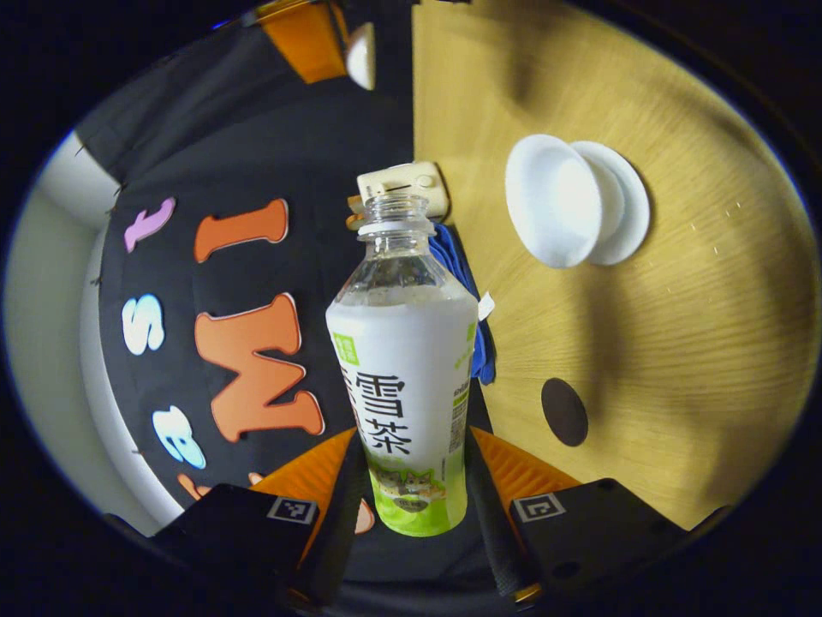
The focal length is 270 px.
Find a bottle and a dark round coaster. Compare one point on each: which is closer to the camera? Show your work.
Bottle: at (402, 311), depth ≈ 8.0 cm
Dark round coaster: at (562, 405), depth ≈ 24.1 cm
Depths: 8.0 < 24.1
Answer: bottle
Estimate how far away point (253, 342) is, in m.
0.543
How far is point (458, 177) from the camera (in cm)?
36.3
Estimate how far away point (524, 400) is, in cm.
33.8
